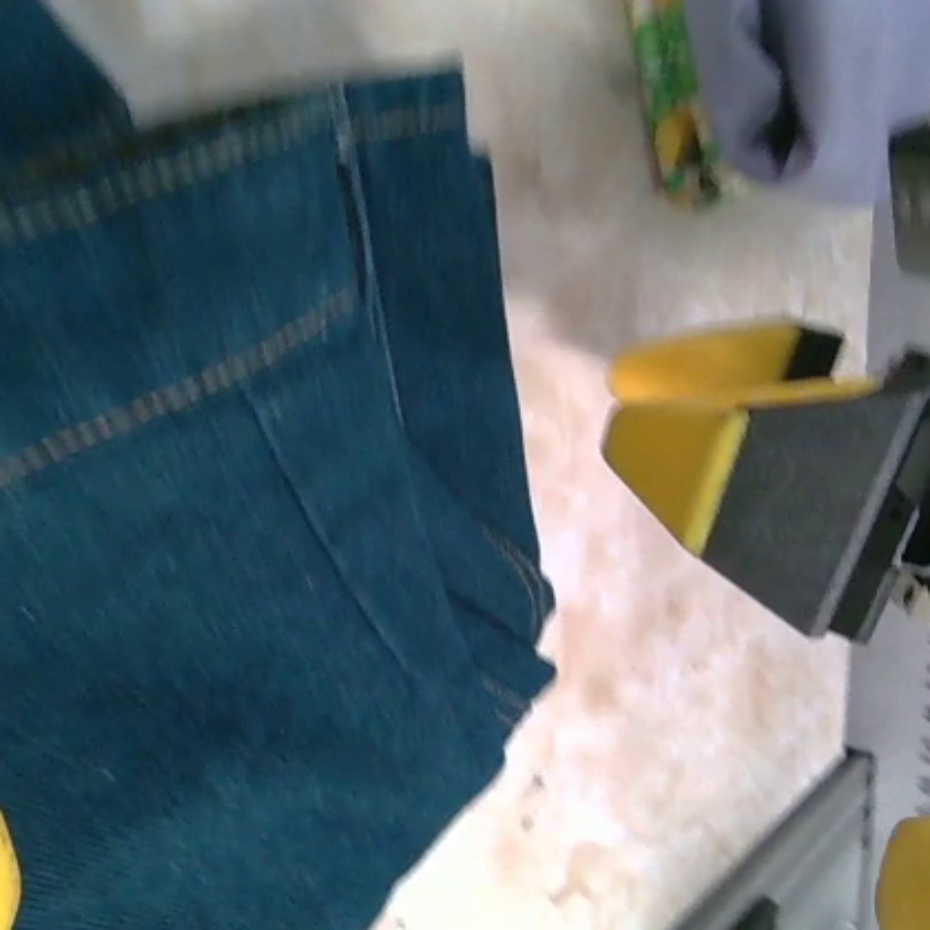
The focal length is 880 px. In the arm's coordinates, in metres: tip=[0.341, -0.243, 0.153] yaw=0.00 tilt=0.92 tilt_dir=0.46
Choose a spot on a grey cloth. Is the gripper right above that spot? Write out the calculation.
Grey cloth: pixel (831, 89)
Spot straight below the gripper: (33, 691)
Gap right in the image: about 0.268 m
Gap up in the image: about 0.174 m
Image right, in the arm's axes = (cos(yaw), sin(yaw)) = (cos(0.00), sin(0.00)) = (1.000, 0.000)
Image up, in the arm's axes = (-sin(yaw), cos(yaw)) = (0.000, 1.000)
Move = gap right * image right + gap up * image up = 0.268 * (1.000, 0.000) + 0.174 * (0.000, 1.000) = (0.268, 0.174) m
New position = tip + move = (0.341, -0.243) + (0.268, 0.174) = (0.609, -0.069) m
Length of the move = sqrt(0.268^2 + 0.174^2) = 0.320 m
Lined up (within 0.02 m)? 0.320 >= 0.02, so no
